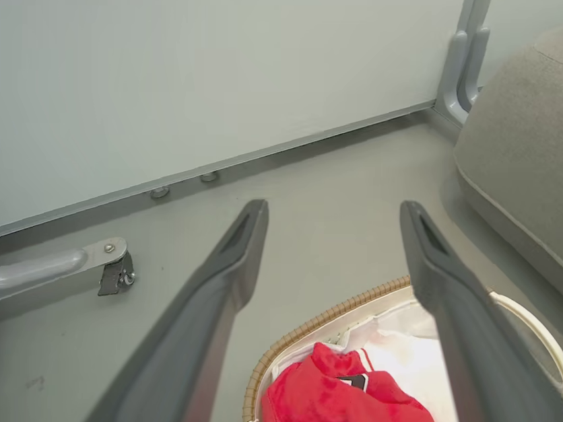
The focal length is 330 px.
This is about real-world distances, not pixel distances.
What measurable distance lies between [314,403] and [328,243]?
0.326 m

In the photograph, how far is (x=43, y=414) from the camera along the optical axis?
469 mm

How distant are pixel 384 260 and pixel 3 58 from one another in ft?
1.997

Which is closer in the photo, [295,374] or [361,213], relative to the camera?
[295,374]

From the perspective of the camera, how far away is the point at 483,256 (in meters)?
0.539

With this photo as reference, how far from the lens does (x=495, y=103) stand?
0.421 meters

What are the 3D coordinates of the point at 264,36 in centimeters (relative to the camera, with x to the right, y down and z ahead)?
(-2.7, -27.8, 50.8)

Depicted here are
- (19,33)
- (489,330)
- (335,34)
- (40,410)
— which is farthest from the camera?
(335,34)

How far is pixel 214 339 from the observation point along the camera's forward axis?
0.232ft

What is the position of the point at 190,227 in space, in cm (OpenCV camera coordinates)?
(-17.0, 3.1, 65.2)

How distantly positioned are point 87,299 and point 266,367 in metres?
0.387

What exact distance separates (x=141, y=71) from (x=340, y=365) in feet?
1.551

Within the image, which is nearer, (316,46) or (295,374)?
(295,374)

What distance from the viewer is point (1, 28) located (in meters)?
0.398

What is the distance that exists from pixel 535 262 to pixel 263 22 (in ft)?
1.837

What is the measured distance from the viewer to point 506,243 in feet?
1.790

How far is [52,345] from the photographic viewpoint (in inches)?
20.85

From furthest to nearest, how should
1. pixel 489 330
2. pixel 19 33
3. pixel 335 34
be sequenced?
pixel 335 34 → pixel 19 33 → pixel 489 330

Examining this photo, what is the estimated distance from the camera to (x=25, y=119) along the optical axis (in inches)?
18.90

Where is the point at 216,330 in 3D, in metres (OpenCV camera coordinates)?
(-0.013, 0.025, 0.071)

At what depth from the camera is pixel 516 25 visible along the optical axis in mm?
663

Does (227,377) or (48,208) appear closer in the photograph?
(227,377)

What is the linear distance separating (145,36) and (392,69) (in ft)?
1.493
